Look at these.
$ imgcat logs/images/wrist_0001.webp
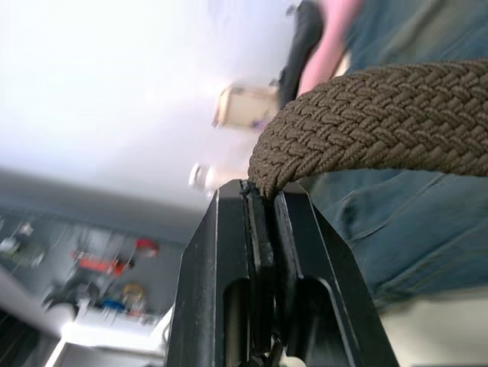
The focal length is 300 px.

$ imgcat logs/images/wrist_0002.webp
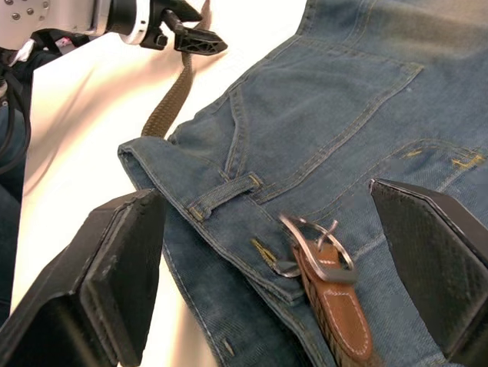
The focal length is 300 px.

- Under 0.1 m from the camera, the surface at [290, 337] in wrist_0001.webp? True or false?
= true
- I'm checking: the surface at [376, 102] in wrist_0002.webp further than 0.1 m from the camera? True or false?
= true
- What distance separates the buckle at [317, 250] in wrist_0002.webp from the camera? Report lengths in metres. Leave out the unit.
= 0.157
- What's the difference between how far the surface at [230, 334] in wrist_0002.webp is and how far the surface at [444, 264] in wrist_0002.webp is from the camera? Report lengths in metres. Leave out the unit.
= 0.083
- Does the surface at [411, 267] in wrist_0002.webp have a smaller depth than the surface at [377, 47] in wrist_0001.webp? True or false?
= true
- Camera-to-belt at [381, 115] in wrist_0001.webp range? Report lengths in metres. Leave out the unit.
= 0.068
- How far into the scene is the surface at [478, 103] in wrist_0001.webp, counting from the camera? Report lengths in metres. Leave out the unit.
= 0.065
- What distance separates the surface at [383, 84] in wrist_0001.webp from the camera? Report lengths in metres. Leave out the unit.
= 0.069
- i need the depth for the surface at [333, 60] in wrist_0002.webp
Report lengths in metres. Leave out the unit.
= 0.289
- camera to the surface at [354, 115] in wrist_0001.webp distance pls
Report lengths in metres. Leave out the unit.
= 0.069
